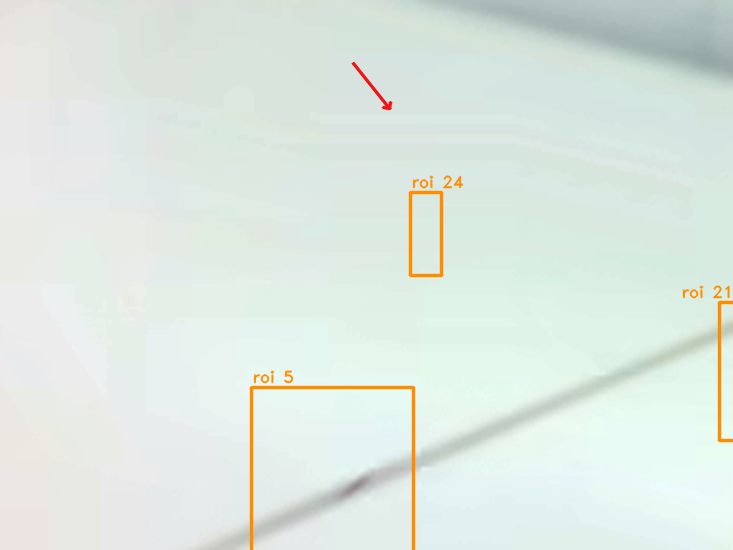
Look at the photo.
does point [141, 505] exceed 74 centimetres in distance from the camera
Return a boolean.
false

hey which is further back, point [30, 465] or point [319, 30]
Point [319, 30] is further away.

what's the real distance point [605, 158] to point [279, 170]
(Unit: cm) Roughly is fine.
My estimate is 14 centimetres.

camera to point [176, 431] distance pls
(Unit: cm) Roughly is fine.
Roughly 47 centimetres from the viewpoint.

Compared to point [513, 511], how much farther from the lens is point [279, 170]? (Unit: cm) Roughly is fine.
Looks like 26 centimetres.

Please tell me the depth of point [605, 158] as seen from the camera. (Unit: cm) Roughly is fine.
I'd say 73 centimetres.

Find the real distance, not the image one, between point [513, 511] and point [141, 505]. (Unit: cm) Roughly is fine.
Roughly 9 centimetres.

